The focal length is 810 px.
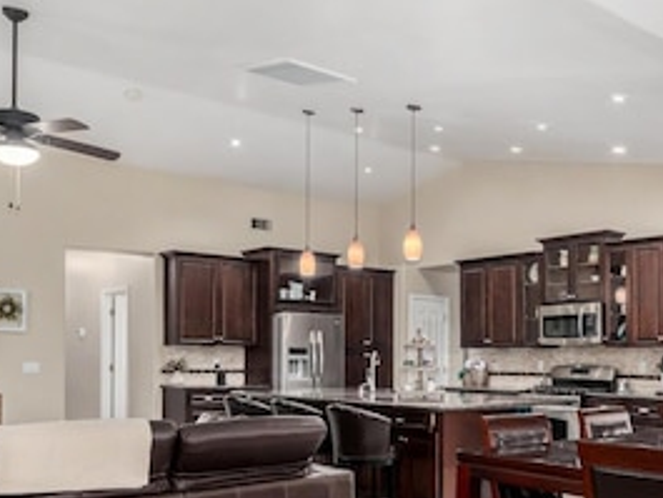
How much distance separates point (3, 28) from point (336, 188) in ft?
16.9

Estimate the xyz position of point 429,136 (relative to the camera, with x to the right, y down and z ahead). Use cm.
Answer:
(97, -107, 808)

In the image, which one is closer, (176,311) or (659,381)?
(659,381)

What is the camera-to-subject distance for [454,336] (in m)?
10.7

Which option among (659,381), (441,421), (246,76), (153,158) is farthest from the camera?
(153,158)

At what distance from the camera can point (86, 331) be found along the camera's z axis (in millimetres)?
10902

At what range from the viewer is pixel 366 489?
6220 millimetres

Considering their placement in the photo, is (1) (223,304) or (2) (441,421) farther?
(1) (223,304)

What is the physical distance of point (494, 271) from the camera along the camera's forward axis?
908 centimetres

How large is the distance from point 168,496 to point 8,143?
3050 millimetres

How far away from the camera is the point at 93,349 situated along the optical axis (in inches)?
424

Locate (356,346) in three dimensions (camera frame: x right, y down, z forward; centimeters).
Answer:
(33, 126, 1023)

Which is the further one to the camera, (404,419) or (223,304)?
(223,304)

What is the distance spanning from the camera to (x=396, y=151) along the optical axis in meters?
9.29

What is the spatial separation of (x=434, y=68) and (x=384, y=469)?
2953mm

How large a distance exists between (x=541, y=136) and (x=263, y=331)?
12.9ft

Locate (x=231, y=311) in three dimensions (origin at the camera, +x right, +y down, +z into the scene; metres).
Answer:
(-1.14, 0.75, 9.40)

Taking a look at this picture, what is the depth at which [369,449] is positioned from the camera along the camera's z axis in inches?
212

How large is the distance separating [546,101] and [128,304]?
5.75 metres

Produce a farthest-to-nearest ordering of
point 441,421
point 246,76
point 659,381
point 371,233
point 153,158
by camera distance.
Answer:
point 371,233, point 153,158, point 659,381, point 246,76, point 441,421

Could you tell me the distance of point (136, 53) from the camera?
6078mm

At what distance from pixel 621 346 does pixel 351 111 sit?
350cm

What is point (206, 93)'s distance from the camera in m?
7.08
